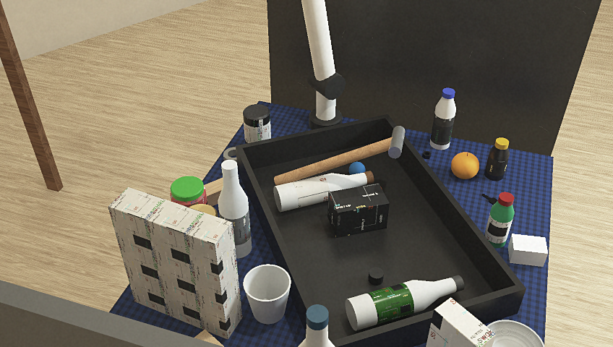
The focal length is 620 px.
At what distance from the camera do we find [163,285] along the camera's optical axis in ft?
3.706

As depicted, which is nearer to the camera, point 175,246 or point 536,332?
point 175,246

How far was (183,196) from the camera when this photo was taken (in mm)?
1284

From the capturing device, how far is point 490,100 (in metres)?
1.657

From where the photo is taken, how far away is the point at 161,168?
2.727 metres

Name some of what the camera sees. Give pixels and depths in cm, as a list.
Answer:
- bottle [500, 220]: 127.5 cm
- box [358, 210]: 130.5 cm
- can [256, 123]: 149.0 cm

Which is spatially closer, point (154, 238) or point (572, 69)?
point (154, 238)

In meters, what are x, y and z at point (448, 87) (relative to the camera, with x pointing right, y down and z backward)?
(0.384, -0.234, -1.672)

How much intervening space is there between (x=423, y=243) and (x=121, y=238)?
628 mm

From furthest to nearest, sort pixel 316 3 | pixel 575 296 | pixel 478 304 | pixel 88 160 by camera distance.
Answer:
pixel 88 160 → pixel 575 296 → pixel 316 3 → pixel 478 304

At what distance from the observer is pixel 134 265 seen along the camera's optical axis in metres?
1.131

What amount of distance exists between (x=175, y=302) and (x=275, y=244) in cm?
23.3

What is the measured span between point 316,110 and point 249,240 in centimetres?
47.5

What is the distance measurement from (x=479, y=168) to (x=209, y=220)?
782mm

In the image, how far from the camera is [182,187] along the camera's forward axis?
130.5cm

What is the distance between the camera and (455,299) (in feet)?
3.991

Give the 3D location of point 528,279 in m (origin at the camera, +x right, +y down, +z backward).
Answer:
(0.453, 0.216, -1.260)

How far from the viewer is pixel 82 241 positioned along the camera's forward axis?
7.841ft
